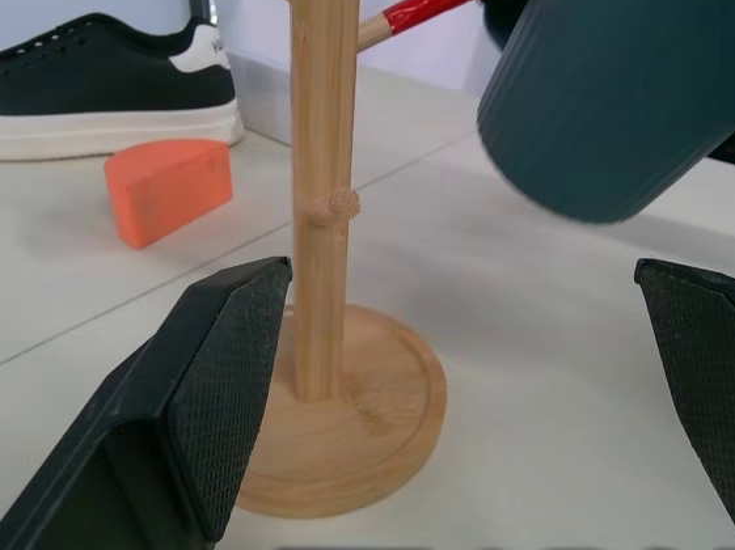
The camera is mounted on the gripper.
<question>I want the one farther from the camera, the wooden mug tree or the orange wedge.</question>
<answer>Comparing the wooden mug tree with the orange wedge, the object at greater depth is the orange wedge.</answer>
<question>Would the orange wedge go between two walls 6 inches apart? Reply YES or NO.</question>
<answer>YES.</answer>
